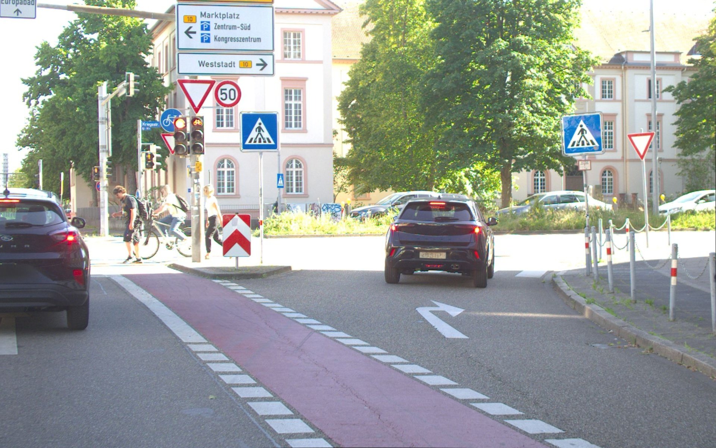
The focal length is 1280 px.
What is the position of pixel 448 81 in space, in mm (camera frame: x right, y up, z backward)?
(5001, 7306, -68462)

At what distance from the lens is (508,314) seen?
1732cm

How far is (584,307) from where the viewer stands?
61.3 ft

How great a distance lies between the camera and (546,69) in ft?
223

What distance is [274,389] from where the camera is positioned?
33.3 ft

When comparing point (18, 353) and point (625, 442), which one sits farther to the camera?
point (18, 353)

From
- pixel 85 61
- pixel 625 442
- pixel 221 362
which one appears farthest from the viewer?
pixel 85 61

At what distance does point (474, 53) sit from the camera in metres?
68.4

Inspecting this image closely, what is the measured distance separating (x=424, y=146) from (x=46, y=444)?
67.7 m

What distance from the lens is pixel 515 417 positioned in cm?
905

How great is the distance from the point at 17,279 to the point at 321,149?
6251 cm

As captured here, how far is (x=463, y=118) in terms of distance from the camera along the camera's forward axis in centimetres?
6753

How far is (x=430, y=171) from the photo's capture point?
7519 cm

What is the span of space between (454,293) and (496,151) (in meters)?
46.6

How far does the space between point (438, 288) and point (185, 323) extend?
24.4ft

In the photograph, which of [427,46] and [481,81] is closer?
[481,81]

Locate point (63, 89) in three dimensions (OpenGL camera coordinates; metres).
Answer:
(-17.43, 7.75, -76.41)

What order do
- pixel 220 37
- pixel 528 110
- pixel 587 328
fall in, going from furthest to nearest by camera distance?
1. pixel 528 110
2. pixel 220 37
3. pixel 587 328

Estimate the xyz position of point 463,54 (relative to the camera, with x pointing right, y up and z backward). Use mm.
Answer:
(5817, 8829, -69015)

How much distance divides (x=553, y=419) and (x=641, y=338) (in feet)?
18.1

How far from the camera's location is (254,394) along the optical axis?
9.78 metres

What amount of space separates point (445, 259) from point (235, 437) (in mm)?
13079
